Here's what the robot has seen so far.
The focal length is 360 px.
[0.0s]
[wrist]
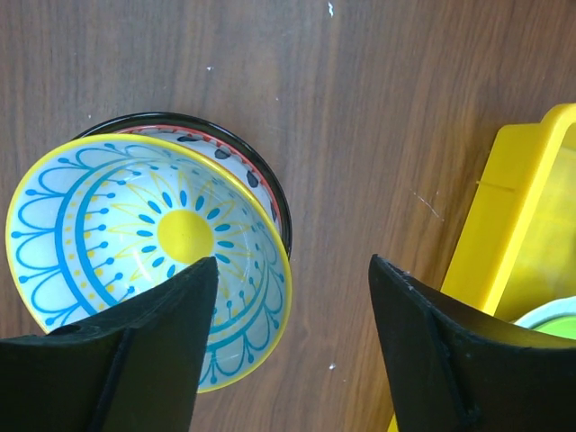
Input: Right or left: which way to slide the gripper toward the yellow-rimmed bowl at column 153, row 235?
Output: left
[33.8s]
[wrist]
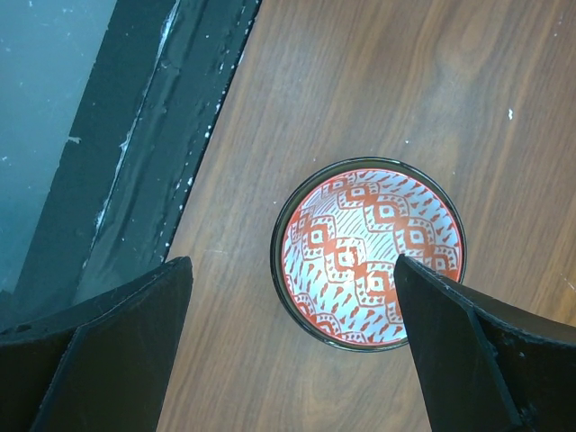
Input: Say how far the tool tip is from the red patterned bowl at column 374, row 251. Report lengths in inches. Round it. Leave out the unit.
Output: 6
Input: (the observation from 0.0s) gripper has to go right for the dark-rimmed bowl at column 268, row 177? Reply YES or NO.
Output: NO
